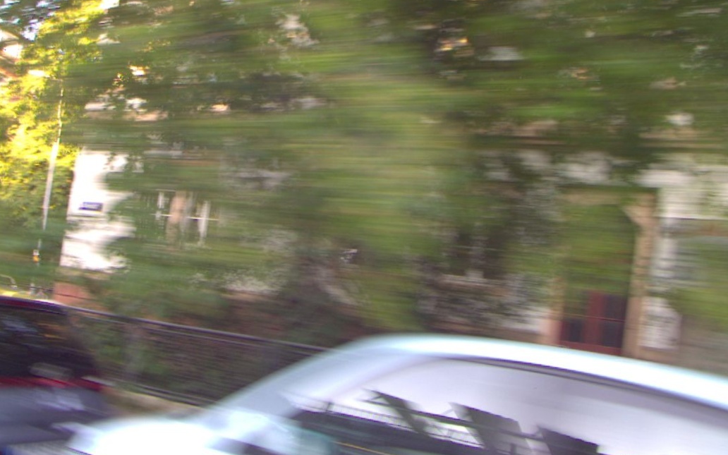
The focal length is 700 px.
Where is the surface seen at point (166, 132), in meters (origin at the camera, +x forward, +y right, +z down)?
(3.59, -1.04, -0.48)

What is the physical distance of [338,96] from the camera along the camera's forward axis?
3078 mm

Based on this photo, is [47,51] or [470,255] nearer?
[47,51]

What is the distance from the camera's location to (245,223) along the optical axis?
311cm

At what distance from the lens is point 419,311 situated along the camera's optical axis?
7.66 meters

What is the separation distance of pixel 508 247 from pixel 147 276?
20.3 ft

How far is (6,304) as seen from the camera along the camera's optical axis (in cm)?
398

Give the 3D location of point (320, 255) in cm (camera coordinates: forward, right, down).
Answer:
(322, -21, 13)

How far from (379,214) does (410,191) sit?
0.20m

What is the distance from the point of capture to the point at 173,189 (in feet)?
10.7

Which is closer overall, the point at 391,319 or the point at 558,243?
the point at 391,319

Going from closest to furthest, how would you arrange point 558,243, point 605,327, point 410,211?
point 410,211
point 558,243
point 605,327

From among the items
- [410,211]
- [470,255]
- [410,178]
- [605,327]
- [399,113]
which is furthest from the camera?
[605,327]

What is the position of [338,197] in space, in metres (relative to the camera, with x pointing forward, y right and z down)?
(2.69, -0.10, -0.11)

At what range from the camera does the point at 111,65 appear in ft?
10.0

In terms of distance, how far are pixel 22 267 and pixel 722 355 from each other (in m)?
5.59

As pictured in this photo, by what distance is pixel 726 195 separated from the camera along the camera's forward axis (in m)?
4.11

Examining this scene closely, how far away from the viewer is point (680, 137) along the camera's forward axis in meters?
4.34

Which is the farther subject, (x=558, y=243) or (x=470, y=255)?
(x=470, y=255)

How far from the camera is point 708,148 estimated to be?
14.1 ft

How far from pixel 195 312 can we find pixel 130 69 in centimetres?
115

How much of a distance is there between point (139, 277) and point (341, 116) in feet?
4.58

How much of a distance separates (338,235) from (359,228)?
5.49ft
